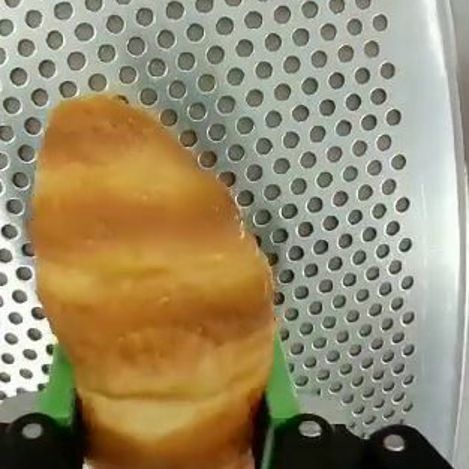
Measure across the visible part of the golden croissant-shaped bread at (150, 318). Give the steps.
Actual span ≈ 4.8 cm
Edge pixels: (62, 345), (270, 283)
Span in pixels = √((270 − 62)² + (345 − 283)²) = 217 px
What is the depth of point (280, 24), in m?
0.14
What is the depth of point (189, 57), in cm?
14.4
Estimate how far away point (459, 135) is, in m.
0.15
